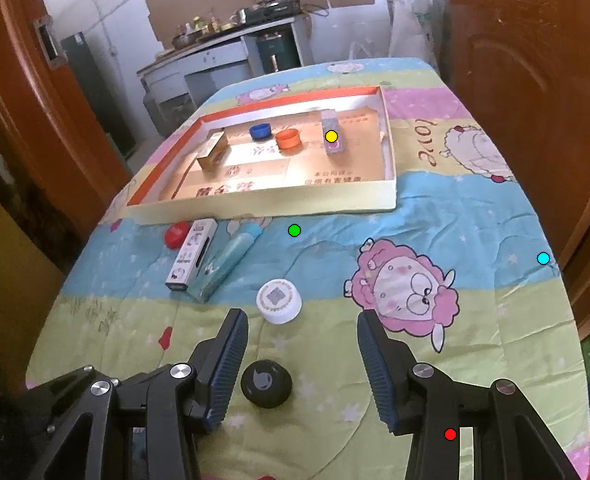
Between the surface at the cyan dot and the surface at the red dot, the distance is 7.8 inches.
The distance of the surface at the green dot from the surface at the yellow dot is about 4.8 inches.
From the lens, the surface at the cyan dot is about 6.3 inches away.
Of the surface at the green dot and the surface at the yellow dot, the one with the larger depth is the surface at the yellow dot.
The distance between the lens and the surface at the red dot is 1.9 inches.
